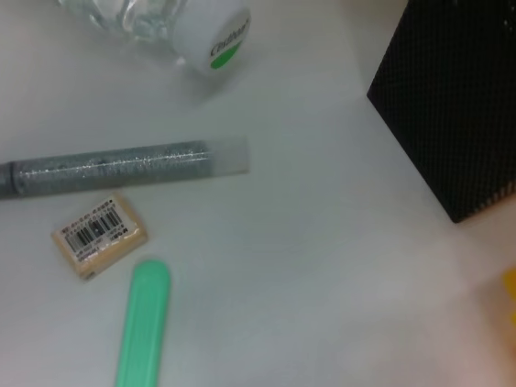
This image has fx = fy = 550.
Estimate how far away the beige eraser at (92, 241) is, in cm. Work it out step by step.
Real size: about 3.2 cm
Opposite edges: (66, 259), (135, 213)
Size in the image = sqrt((135 - 66)^2 + (259 - 213)^2) = 83 px
Distance from the camera = focal length * real size / size in the image = 550 * 3.2 / 83 = 21.2 cm
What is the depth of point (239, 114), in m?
0.252
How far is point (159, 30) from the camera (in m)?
0.265
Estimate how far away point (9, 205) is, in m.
0.237
